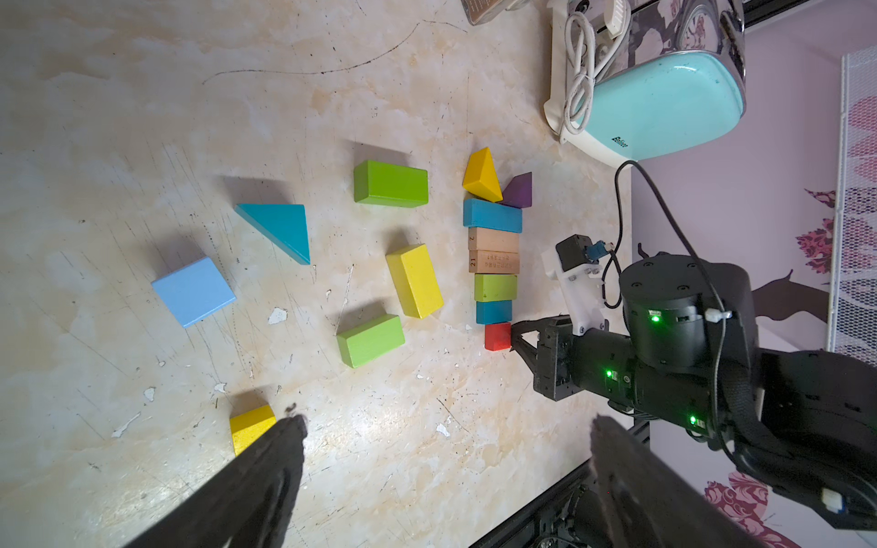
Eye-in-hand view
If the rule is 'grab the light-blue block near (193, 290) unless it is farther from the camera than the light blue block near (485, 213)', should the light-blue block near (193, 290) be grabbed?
yes
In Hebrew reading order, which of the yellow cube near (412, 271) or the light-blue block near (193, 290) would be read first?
the yellow cube
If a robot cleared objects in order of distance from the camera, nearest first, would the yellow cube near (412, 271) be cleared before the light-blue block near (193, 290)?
no
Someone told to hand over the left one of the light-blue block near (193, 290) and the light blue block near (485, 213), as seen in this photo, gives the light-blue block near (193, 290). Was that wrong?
no
